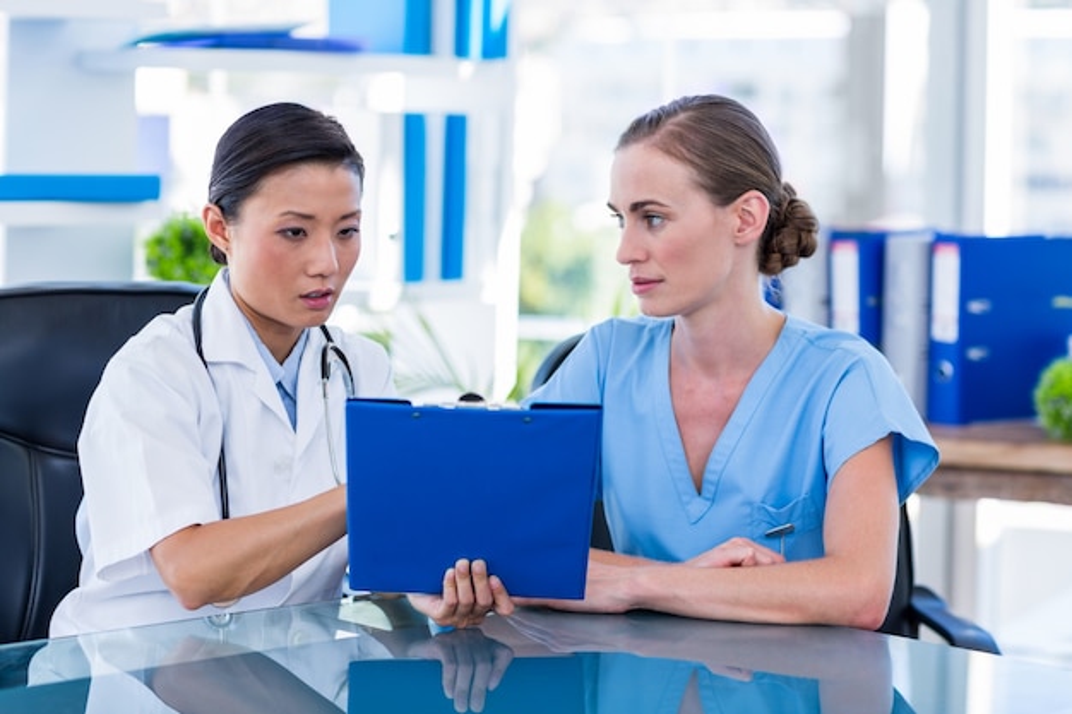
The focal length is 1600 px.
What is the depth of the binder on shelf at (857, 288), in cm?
324.8
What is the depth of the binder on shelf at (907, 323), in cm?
318.9
